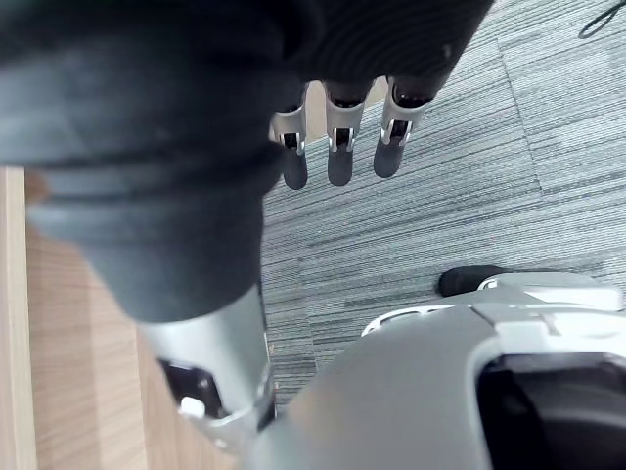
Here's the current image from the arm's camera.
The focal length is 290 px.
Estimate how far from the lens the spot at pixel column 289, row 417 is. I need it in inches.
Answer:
About 3.3 inches.
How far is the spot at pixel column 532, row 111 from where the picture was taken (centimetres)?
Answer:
The spot at pixel column 532, row 111 sits about 51.0 centimetres away.
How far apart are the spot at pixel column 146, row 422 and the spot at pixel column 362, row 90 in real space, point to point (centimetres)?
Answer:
Around 89.7 centimetres, point to point.
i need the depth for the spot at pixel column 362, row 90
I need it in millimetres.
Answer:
Depth: 134 millimetres.
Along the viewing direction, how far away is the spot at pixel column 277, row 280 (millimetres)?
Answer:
Estimated at 706 millimetres.
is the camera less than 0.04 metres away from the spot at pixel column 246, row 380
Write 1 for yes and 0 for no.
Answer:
0
